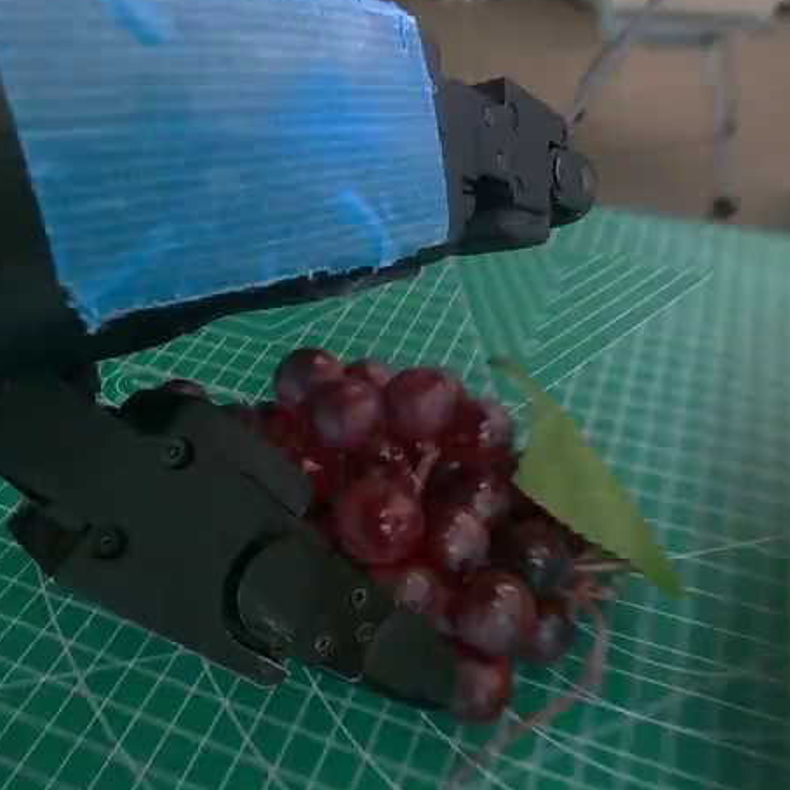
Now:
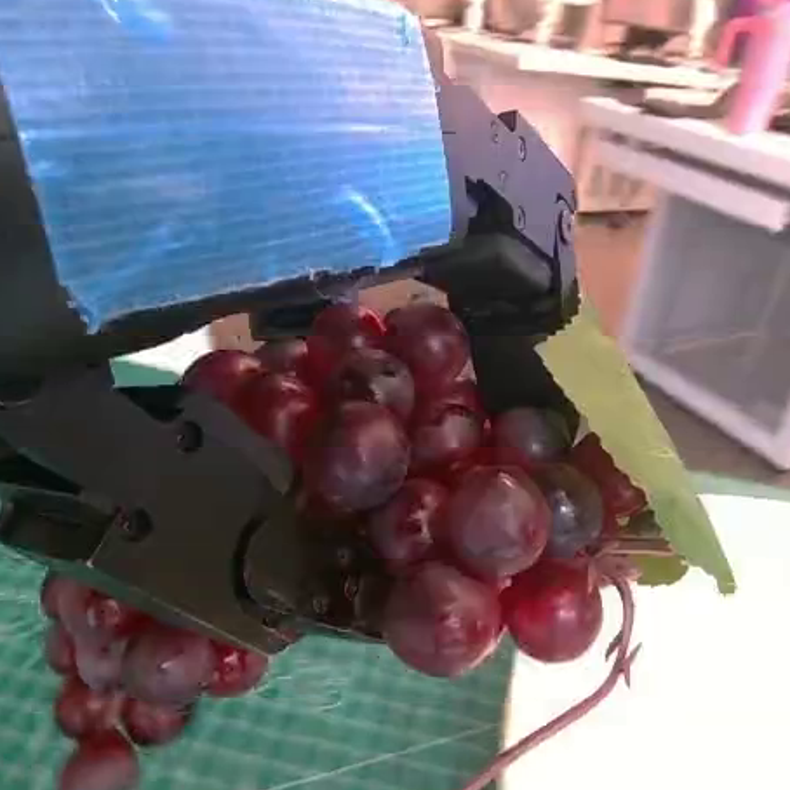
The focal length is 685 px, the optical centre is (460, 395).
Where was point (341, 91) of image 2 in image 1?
moved
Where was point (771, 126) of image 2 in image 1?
out of view
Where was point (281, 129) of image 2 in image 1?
moved
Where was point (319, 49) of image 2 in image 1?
moved
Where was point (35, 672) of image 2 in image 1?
hidden
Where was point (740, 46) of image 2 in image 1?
out of view
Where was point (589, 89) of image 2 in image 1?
out of view
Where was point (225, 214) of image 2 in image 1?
on the gripper
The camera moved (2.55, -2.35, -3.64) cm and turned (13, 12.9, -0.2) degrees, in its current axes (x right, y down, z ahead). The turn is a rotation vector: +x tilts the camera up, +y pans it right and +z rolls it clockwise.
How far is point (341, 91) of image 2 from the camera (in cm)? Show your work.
Match in image 1: it moved, so can't triangulate
Depth ≈ 6.9 cm
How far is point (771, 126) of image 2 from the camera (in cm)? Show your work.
Match in image 1: out of view, so can't triangulate
Depth ≈ 159.4 cm
